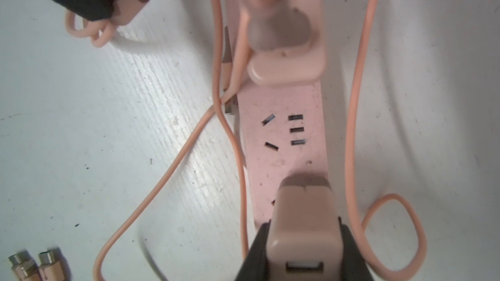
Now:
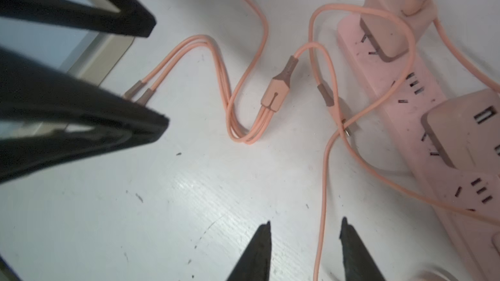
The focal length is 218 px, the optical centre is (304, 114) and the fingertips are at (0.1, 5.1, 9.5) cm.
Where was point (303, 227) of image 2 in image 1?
[133, 179]
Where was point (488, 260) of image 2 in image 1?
out of view
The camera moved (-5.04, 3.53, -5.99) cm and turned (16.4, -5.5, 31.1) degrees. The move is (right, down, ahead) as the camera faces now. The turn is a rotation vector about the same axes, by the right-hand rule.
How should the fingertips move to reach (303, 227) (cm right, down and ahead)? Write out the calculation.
Same point in image 1: (133, 179)
Lens distortion: small
Corrected for the turn = (133, 179) rotated by (-16.4, 5.5, -31.1) degrees = (216, 336)
Disparity in y = 336 − 227 = 109 px
Pixels from centre = 336 − 114 = 222 px
Depth = (focal length × move down − pixels from centre × move ahead) ÷ disparity = (218 × 3.53 − 222 × (-5.99)) ÷ 109 = (769.54 − (-1329.78)) ÷ 109 = 2099.32 ÷ 109 = 19.3 cm
Right of the camera ≈ 0.0 cm
Down from the camera ≈ 9.4 cm
Offset = (right, down, depth) − fingertips = (0.0, 9.4, 19.3) − (0.1, 5.1, 9.5) = (-0.1, 4.3, 9.8) cm
Between the fingers? no
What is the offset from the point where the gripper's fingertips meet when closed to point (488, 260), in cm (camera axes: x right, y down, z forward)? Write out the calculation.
Same point in image 1: out of view, so can't triangulate
Depth ≈ 15.0 cm
Right of the camera ≈ 12.7 cm
Down from the camera ≈ 9.5 cm
Offset = (right, down, depth) − fingertips = (12.7, 9.5, 15.0) − (0.1, 5.1, 9.5) = (12.6, 4.4, 5.5) cm
Between the fingers? no
